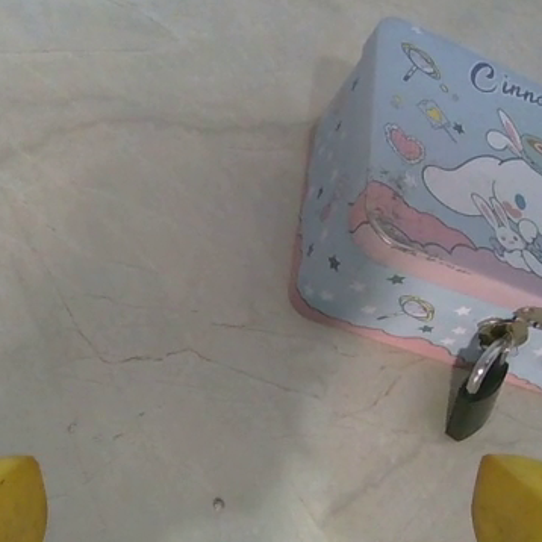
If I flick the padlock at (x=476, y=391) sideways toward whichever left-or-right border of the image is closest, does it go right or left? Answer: Right.
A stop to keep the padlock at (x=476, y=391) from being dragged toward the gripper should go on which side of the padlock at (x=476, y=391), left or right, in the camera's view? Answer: Left.
